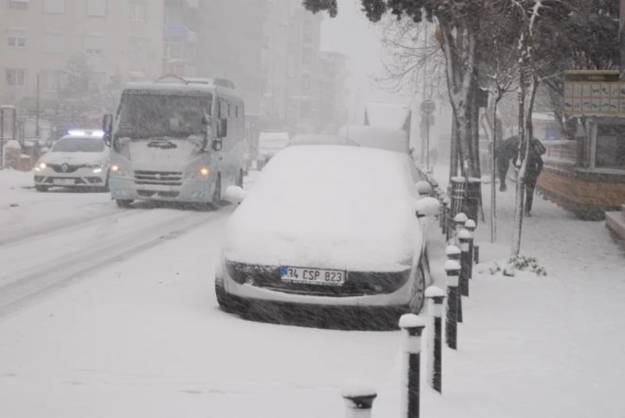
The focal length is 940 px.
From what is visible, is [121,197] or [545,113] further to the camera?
[545,113]

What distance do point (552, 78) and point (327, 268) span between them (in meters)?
20.3

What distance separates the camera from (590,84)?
21281 millimetres

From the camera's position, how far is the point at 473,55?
18250 millimetres

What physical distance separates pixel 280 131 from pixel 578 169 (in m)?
28.0

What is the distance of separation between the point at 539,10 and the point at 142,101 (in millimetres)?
9599

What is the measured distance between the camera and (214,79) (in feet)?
77.8

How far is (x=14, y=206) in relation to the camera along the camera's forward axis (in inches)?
827

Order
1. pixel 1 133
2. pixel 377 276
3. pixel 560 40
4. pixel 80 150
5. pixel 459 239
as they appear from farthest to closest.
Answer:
pixel 1 133
pixel 80 150
pixel 560 40
pixel 459 239
pixel 377 276

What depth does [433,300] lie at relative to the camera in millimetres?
6289

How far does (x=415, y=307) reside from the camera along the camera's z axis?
8773 millimetres

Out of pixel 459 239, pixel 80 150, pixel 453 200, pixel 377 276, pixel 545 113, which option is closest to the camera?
pixel 377 276

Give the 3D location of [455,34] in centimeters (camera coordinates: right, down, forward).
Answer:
(386, -471, 2550)

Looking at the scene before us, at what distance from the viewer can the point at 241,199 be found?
996 cm

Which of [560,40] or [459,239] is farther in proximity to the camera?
[560,40]

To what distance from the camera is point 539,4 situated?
553 inches

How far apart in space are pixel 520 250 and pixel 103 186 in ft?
48.2

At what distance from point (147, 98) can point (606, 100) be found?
10467 millimetres

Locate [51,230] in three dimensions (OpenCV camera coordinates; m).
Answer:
(-4.44, 0.37, 16.08)

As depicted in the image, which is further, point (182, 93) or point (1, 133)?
point (1, 133)

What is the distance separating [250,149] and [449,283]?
224ft

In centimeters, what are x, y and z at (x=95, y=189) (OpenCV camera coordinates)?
(-630, -57, 2742)

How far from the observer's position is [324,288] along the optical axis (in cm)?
832
